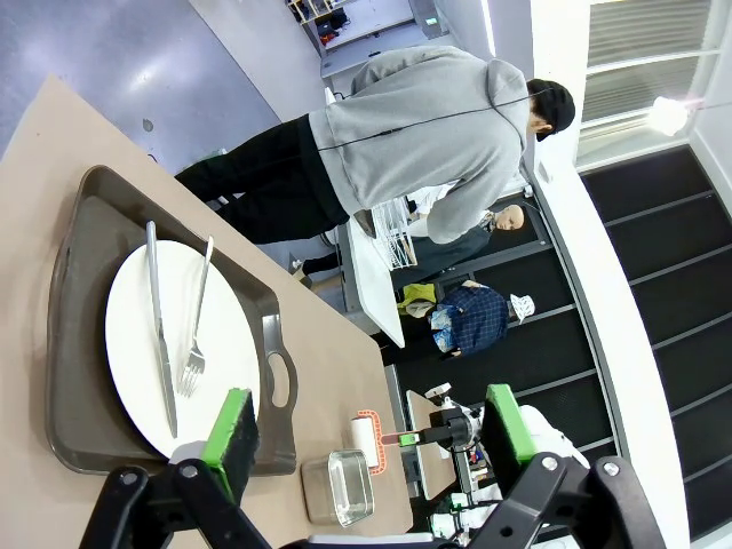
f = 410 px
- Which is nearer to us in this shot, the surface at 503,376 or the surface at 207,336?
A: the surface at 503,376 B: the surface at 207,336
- B
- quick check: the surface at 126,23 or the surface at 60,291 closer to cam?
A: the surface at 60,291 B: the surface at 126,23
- A
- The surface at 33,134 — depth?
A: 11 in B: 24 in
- A
